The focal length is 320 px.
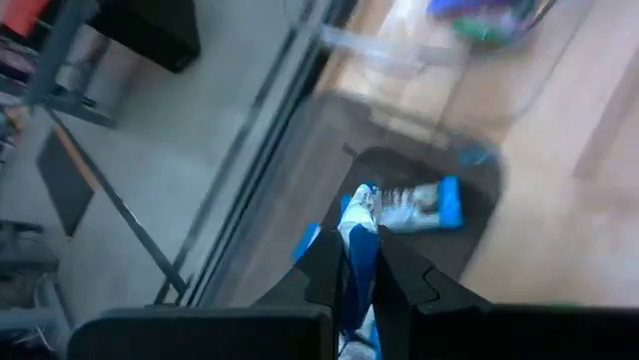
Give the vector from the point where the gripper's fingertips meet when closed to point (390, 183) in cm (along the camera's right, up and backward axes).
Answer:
(4.5, 1.9, -15.3)

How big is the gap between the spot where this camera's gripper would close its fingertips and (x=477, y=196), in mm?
152

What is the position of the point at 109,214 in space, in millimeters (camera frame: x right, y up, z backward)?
(-1477, -218, -2222)

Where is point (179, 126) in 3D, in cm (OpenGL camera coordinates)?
(-89.9, 35.4, -202.3)

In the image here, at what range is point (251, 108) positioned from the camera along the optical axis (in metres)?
1.703

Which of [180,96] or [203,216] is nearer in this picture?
[203,216]

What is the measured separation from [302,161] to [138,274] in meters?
1.965

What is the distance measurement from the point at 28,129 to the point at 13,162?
0.407m

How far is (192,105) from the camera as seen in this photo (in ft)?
6.568

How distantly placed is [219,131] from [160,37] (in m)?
0.697

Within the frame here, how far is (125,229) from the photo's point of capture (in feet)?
6.789

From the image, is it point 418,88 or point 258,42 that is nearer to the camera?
point 418,88

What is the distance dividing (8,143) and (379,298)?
510.7cm

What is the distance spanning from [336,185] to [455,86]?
4.94 inches

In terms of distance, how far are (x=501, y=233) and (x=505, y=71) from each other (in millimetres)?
118

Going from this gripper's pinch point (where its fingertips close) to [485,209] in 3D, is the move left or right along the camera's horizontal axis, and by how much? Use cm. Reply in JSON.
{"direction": "right", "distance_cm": 10.1}

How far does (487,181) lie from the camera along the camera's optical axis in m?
0.224

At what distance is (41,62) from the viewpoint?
2064 mm

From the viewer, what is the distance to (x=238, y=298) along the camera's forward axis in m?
0.319

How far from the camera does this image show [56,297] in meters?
2.257

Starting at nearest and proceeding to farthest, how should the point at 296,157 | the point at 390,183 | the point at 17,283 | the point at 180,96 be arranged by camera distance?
the point at 390,183
the point at 296,157
the point at 180,96
the point at 17,283

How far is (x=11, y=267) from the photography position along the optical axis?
92.24 inches

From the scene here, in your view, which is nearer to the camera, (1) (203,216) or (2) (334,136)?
(2) (334,136)

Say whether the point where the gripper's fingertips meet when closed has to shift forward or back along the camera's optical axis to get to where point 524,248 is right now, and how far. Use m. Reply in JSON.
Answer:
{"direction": "forward", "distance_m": 0.094}

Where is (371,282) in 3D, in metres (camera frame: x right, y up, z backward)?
(0.014, -0.027, -0.089)

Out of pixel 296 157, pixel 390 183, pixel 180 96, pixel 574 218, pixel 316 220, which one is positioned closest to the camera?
pixel 574 218

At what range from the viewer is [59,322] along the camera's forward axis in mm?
2145
